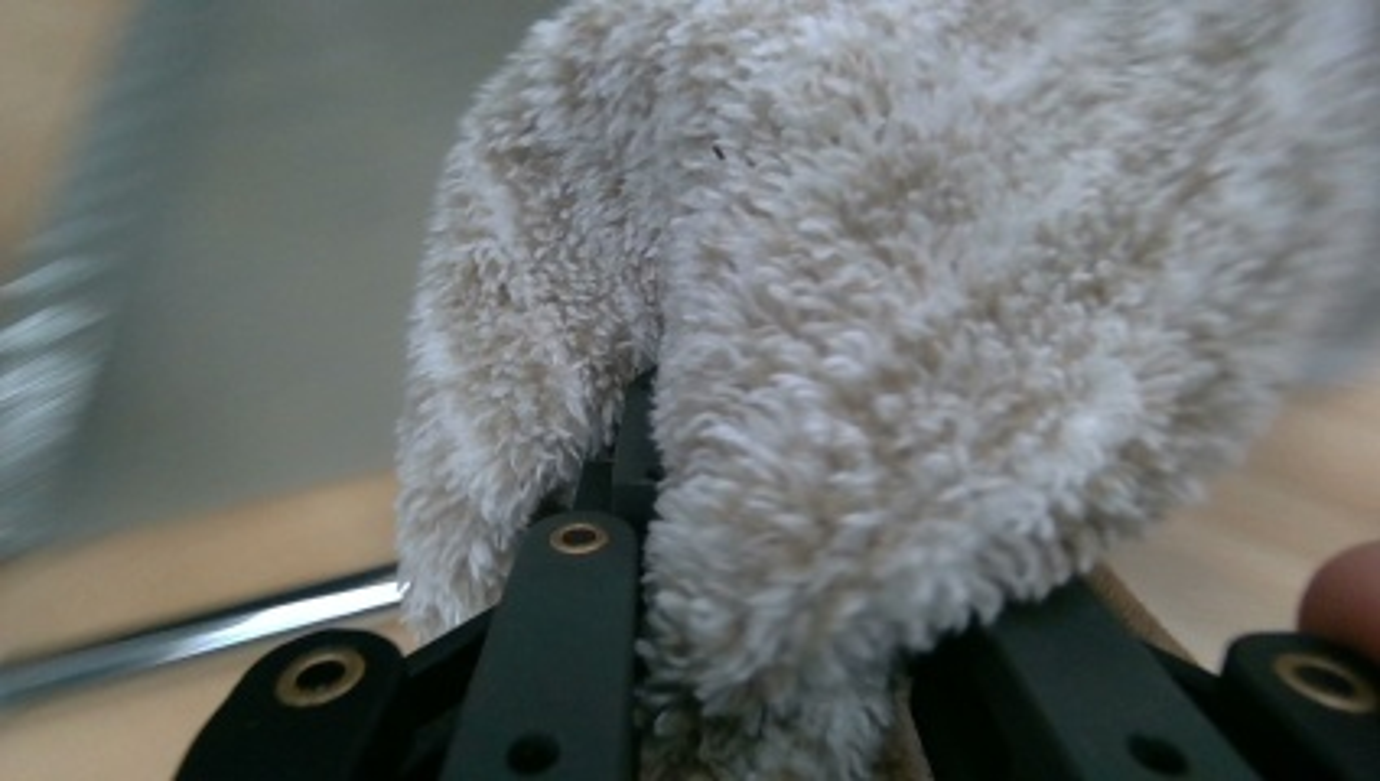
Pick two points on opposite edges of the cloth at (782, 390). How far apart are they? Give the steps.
Real size ≈ 10.2 cm
Edges: (408, 390), (1280, 390)
Size in the image = 1280 - 408 = 872 px
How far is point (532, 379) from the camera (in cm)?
9.3
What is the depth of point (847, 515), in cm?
6.7
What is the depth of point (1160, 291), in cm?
6.7
